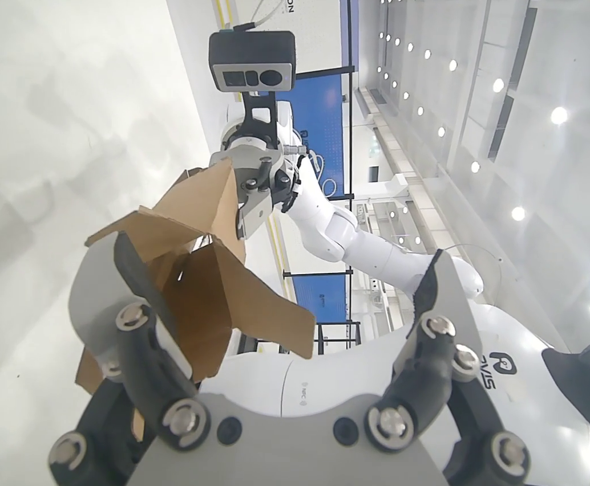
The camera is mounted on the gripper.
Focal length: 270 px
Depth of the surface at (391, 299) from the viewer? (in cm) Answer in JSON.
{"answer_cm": 541.2}
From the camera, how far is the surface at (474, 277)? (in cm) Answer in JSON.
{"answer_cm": 56.1}
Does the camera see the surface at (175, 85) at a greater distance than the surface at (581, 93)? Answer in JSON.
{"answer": false}
